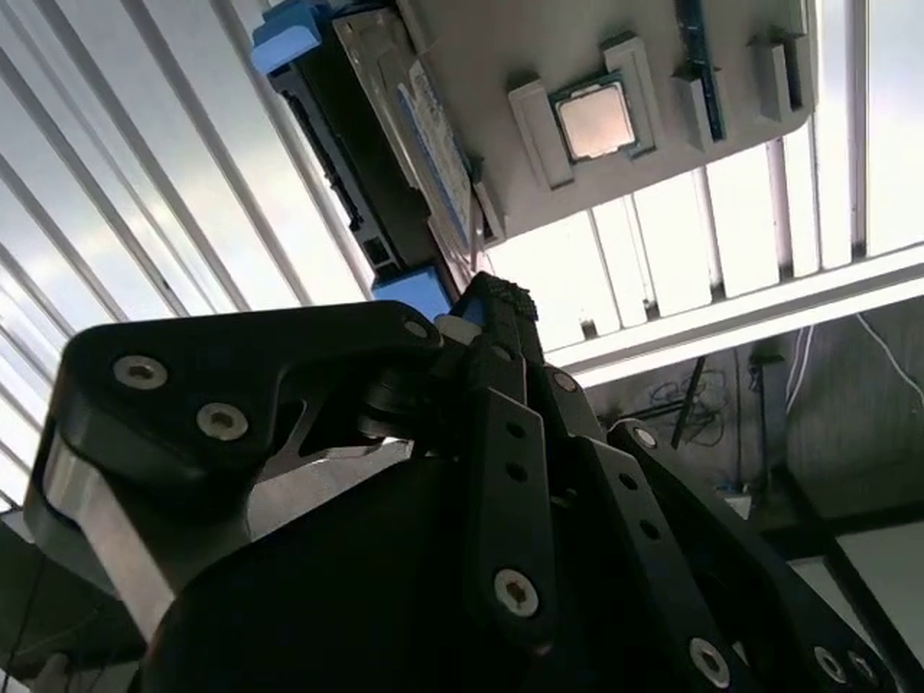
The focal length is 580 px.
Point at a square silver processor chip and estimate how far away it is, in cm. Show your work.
Location: (592, 114)
Endpoints: (586, 88), (605, 153)
Size in the image = √((605 − 586)² + (153 − 88)²) = 68 px
True size ≈ 3.2 cm
Depth = focal length × true size / size in the image = 580 × 3.2 / 68 = 27.3 cm
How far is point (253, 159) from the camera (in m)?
0.312
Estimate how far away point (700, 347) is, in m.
0.367
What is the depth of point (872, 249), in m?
0.328
